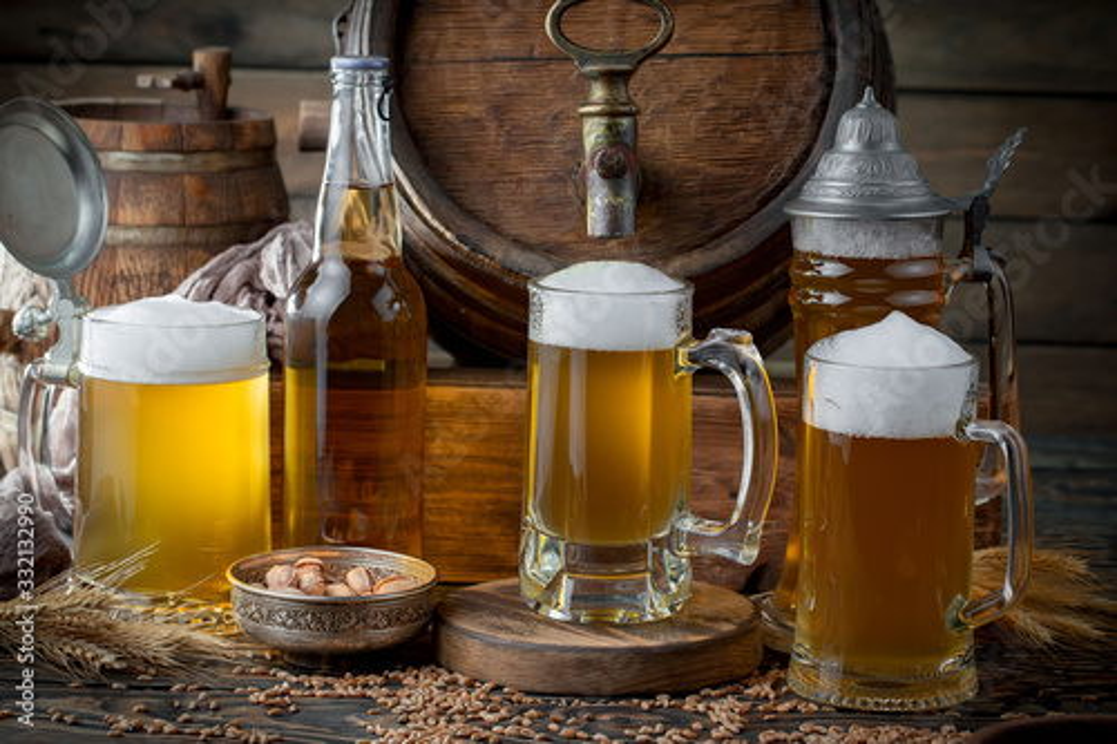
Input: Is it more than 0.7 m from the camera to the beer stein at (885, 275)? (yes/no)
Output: Yes.
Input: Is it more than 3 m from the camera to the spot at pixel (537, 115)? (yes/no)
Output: No.
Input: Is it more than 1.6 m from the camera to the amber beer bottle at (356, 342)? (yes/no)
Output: No.
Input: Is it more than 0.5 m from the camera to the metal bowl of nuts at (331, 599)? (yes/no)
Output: Yes.
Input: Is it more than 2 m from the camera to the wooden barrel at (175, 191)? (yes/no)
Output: No.
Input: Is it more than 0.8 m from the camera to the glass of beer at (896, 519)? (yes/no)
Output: Yes.
